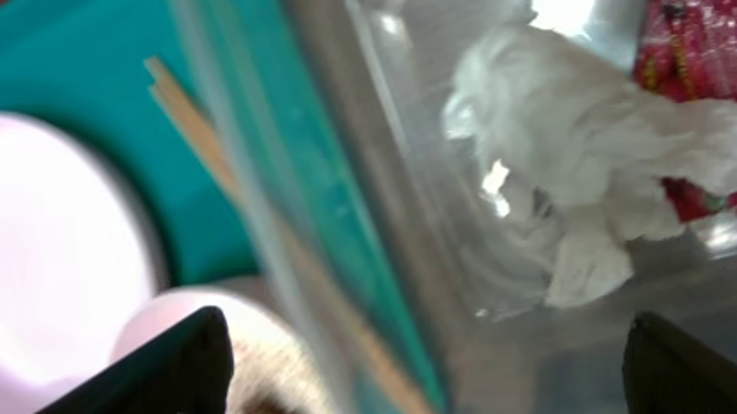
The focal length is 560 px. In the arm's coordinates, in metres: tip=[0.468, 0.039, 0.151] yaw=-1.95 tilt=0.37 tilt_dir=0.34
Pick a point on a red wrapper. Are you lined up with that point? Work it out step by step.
Red wrapper: at (706, 59)
Going straight down, the gripper lands at: (511, 172)
Gap right in the image ≈ 0.066 m
Gap up in the image ≈ 0.047 m
Image right, in the arm's axes = (cos(yaw), sin(yaw)) = (cos(-1.95), sin(-1.95)) = (-0.370, -0.929)
Image up, in the arm's axes = (-sin(yaw), cos(yaw)) = (0.929, -0.370)
Move = gap right · image right + gap up · image up = 0.066 · (-0.370, -0.929) + 0.047 · (0.929, -0.370) = (0.019, -0.079) m
Target = tip + move = (0.468, 0.039) + (0.019, -0.079) = (0.487, -0.040) m
Distance to move = √(0.019² + (-0.079)²) = 0.081 m
Lined up (within 0.02 m)? 0.081 ≥ 0.02, so no
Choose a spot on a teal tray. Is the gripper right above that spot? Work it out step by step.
Teal tray: at (45, 60)
Going straight down, the gripper lands at: (511, 172)
Gap right in the image ≈ -0.253 m
Gap up in the image ≈ 0.042 m
Image right, in the arm's axes = (cos(yaw), sin(yaw)) = (cos(-1.95), sin(-1.95)) = (-0.370, -0.929)
Image up, in the arm's axes = (-sin(yaw), cos(yaw)) = (0.929, -0.370)
Move = gap right · image right + gap up · image up = -0.253 · (-0.370, -0.929) + 0.042 · (0.929, -0.370) = (0.133, 0.219) m
Target = tip + move = (0.468, 0.039) + (0.133, 0.219) = (0.601, 0.258) m
Distance to move = √(0.133² + 0.219²) = 0.256 m
Lined up (within 0.02 m)? 0.256 ≥ 0.02, so no
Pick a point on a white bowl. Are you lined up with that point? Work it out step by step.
White bowl: at (26, 265)
Going straight down, the gripper lands at: (511, 172)
Gap right in the image ≈ -0.281 m
Gap up in the image ≈ -0.076 m
Image right, in the arm's axes = (cos(yaw), sin(yaw)) = (cos(-1.95), sin(-1.95)) = (-0.370, -0.929)
Image up, in the arm's axes = (-sin(yaw), cos(yaw)) = (0.929, -0.370)
Move = gap right · image right + gap up · image up = -0.281 · (-0.370, -0.929) + (-0.076) · (0.929, -0.370) = (0.033, 0.289) m
Target = tip + move = (0.468, 0.039) + (0.033, 0.289) = (0.501, 0.328) m
Distance to move = √(0.033² + 0.289²) = 0.291 m
Lined up (within 0.02 m)? 0.291 ≥ 0.02, so no
